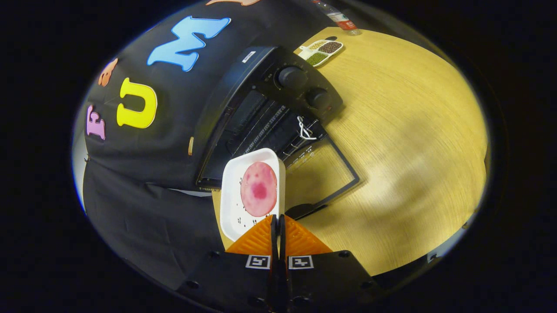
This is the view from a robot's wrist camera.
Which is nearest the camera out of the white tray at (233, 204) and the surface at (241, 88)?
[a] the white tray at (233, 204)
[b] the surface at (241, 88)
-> [b] the surface at (241, 88)
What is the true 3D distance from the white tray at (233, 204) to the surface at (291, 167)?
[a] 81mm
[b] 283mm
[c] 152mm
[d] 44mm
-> [c] 152mm
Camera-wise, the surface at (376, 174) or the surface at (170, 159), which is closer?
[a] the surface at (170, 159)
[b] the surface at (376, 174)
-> [b] the surface at (376, 174)
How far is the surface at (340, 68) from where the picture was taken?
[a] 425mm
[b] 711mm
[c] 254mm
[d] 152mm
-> [c] 254mm
